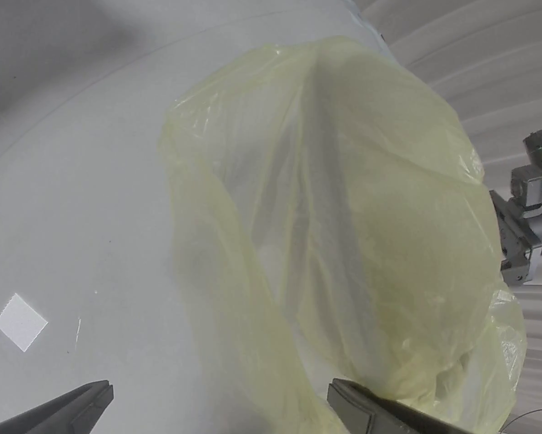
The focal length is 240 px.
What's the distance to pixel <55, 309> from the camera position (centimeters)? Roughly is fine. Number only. 17
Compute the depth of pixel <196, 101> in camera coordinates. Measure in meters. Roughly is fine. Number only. 0.32
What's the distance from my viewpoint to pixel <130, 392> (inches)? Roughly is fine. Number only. 8
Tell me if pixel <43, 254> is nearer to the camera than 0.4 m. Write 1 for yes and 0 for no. 1
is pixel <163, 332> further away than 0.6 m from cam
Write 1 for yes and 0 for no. 0
